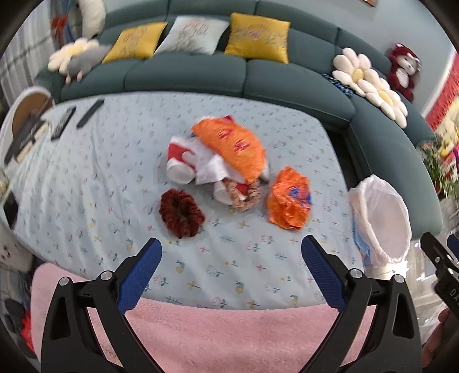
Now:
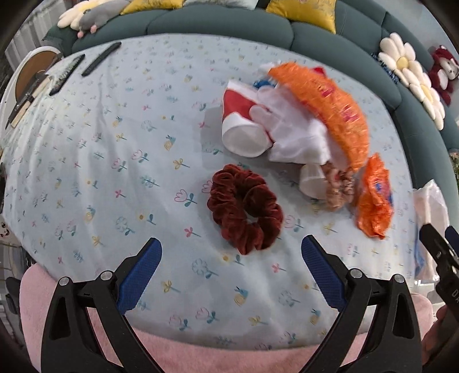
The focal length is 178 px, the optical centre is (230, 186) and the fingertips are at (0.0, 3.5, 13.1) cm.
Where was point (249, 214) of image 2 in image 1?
[182, 216]
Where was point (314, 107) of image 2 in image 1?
[215, 147]
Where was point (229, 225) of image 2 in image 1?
[169, 222]
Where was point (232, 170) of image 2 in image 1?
[171, 191]
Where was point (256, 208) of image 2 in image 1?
[184, 211]
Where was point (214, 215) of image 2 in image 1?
[162, 217]
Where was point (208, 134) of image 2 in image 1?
[161, 172]
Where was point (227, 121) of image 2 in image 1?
[168, 164]
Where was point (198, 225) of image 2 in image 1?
[155, 224]
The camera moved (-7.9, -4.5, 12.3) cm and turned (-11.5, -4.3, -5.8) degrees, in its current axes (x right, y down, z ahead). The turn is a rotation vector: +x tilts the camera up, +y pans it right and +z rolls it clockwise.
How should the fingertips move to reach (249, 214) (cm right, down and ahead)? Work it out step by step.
Same point in image 1: (182, 216)
Lens distortion: small
Without the rotation = (182, 216) rotated by (11.5, 4.3, 5.8) degrees = (196, 176)
Shift in x = 196 - 249 = -53 px
Pixels from centre = 196 - 230 = -34 px
Depth = (focal length × move right - pixels from centre × move ahead) / shift = (178 × (-7.9) - (-34) × 12.3) / (-53) = (-1406.2 - (-418.2)) / (-53) = -988 / (-53) = 18.6 cm
Right of the camera = (x - centre x) × depth / focal length = (249 - 230) × 18.6 / 178 = 2.0 cm
Down from the camera = (y - centre y) × depth / focal length = (214 - 186) × 18.6 / 178 = 2.9 cm
From the fingertips = (right, down, depth) - fingertips = (2.0, 2.9, 18.6) - (0.0, 3.5, 13.1) = (2.0, -0.6, 5.5) cm
Between the fingers? no
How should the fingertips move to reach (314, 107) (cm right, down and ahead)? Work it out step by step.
Same point in image 1: (215, 147)
Lens distortion: too large to triangulate
Estimated depth ≈ 15.1 cm
Right of the camera ≈ 8.5 cm
Down from the camera ≈ -7.9 cm
From the fingertips = (right, down, depth) - fingertips = (8.5, -7.9, 15.1) - (0.0, 3.5, 13.1) = (8.5, -11.4, 2.0) cm
Between the fingers? no
